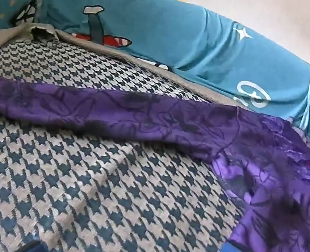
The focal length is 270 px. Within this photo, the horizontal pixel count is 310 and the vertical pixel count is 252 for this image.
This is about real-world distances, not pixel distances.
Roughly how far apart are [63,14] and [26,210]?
1.785ft

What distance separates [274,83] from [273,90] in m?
0.016

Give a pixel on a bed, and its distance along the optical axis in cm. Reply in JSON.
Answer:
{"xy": [61, 183], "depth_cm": 24.5}

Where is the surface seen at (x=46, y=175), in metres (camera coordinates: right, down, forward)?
(-0.106, 0.046, 0.247)

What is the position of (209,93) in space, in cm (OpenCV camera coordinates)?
(11.2, -6.8, 55.1)

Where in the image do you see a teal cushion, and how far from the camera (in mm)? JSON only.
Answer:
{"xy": [162, 35], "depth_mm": 583}

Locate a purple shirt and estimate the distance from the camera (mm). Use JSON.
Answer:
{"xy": [307, 191], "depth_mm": 382}

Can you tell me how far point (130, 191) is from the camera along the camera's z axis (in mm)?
272

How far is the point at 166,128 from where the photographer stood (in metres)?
0.354

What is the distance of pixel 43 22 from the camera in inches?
24.17

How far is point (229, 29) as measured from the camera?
0.557 m

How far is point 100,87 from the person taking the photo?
0.438 m

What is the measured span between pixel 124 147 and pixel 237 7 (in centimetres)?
49.6

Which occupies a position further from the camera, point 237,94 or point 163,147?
point 237,94

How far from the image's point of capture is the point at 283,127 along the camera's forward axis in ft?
1.684

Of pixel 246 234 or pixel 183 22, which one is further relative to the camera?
pixel 183 22

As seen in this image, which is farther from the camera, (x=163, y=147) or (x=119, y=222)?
(x=163, y=147)

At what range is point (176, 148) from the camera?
363 millimetres

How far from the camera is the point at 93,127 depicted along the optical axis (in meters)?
0.328

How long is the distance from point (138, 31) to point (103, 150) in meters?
0.367
